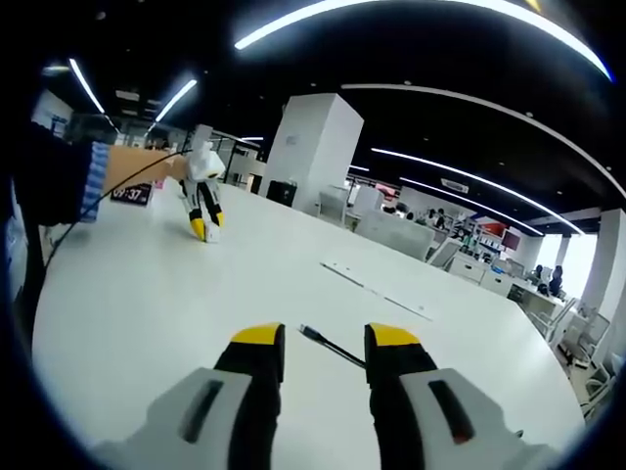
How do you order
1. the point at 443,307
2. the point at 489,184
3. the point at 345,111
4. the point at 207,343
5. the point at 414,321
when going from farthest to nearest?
the point at 489,184 → the point at 345,111 → the point at 443,307 → the point at 414,321 → the point at 207,343

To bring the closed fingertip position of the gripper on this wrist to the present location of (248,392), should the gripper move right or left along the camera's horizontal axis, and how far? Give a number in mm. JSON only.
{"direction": "left", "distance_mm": 36}

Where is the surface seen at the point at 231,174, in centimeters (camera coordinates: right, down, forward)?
(-281.0, -186.8, 564.4)

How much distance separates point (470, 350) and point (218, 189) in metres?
0.64

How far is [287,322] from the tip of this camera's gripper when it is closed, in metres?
0.15

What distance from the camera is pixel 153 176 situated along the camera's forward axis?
1.118 feet

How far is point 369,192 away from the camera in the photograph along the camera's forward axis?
261.8cm

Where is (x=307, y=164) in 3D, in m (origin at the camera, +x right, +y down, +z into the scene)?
(-0.248, -1.105, 3.070)

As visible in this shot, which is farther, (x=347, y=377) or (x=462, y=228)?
(x=462, y=228)

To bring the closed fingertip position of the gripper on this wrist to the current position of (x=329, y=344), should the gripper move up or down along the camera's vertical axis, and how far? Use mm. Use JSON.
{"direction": "down", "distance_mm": 78}

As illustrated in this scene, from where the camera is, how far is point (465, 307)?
0.46 meters

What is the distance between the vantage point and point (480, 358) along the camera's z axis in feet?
0.77

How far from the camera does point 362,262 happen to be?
623 millimetres

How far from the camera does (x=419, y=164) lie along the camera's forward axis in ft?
14.86

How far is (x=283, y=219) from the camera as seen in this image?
915mm

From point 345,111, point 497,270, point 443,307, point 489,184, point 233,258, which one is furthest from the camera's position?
point 489,184

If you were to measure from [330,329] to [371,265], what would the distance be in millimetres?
382

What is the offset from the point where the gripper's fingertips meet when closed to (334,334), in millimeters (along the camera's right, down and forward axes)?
(3, 76, 127)

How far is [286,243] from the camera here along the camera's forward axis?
58.9 centimetres

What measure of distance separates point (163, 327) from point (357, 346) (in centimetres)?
23.6

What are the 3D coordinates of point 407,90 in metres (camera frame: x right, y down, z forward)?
(1.248, -2.170, 2.323)

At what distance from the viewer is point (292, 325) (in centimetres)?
25.0

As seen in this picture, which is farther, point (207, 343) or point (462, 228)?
point (462, 228)

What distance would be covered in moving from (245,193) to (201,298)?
1.38 meters

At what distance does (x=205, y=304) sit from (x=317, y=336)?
0.15m

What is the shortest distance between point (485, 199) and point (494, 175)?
2.293 ft
